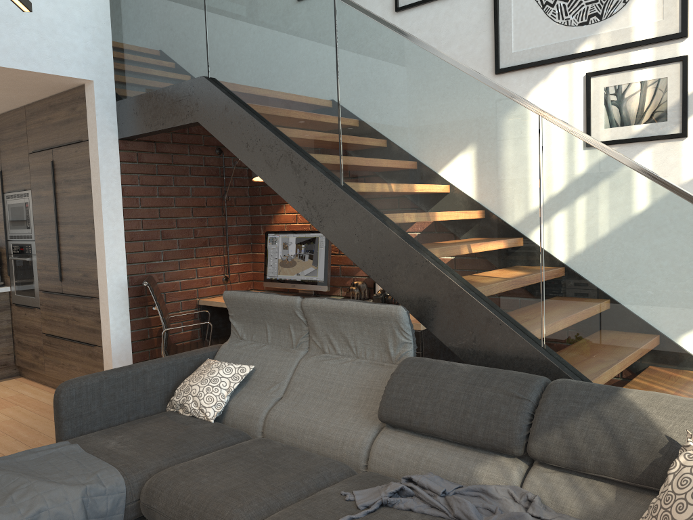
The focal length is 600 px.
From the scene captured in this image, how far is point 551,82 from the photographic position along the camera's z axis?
11.4ft

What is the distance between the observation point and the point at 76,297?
465 centimetres

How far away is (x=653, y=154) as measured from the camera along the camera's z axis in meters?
3.17

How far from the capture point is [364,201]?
9.77 ft

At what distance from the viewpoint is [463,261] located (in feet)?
8.66

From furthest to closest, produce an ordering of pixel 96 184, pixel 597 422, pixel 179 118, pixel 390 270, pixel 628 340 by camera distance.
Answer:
pixel 96 184, pixel 179 118, pixel 390 270, pixel 628 340, pixel 597 422

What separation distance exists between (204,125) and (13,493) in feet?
7.55

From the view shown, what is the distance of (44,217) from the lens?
16.1 ft

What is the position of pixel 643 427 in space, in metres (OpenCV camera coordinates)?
(0.94, 0.53, 1.89)

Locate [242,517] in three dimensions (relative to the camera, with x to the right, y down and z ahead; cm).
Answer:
(-35, 86, 201)

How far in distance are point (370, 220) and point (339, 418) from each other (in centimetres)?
94

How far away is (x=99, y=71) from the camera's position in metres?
4.25

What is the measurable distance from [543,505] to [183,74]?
10.6ft

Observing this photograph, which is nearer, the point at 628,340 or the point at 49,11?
the point at 628,340

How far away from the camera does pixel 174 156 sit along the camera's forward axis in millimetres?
4723

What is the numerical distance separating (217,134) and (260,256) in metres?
1.80

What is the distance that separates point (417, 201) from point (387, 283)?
1.37 feet

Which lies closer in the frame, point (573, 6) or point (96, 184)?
point (573, 6)

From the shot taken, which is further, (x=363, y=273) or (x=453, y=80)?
(x=363, y=273)

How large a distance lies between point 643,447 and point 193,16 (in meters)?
3.39

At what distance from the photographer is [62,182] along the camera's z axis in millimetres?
4651

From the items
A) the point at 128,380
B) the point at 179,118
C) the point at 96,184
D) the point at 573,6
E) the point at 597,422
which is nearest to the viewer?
the point at 597,422

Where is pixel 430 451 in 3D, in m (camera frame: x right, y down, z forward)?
(0.32, 0.74, 2.31)
